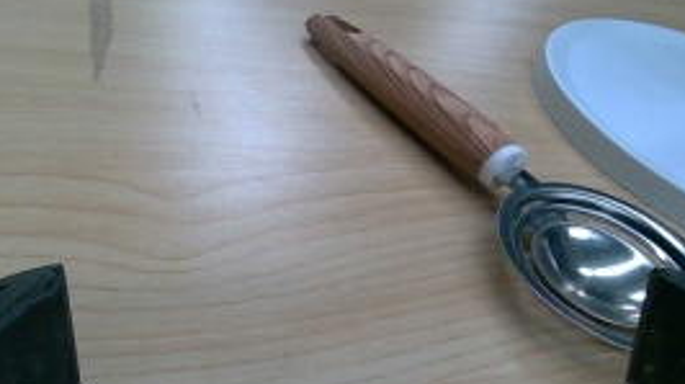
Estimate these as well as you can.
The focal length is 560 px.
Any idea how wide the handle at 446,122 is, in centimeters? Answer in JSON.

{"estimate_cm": 1.8}

